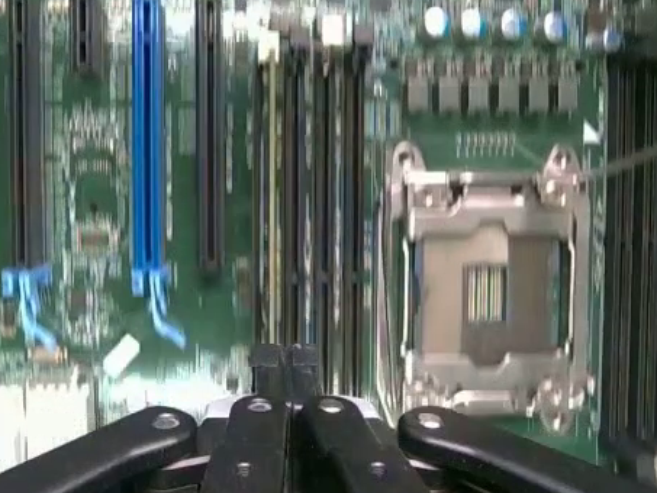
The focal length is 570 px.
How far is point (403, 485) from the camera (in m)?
0.081
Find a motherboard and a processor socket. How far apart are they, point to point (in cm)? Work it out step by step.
Motherboard: at (135, 129), depth ~ 18.6 cm
Processor socket: at (486, 245), depth ~ 19.8 cm
Offset across the image ~ 12.5 cm
Depth offset = 19.8 - 18.6 = 1.2 cm
Distance = sqrt(offset across the image**2 + depth offset**2) = sqrt(12.5**2 + 1.2**2) = 12.6 cm
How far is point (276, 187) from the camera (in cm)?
19.5
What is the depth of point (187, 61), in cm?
19.4
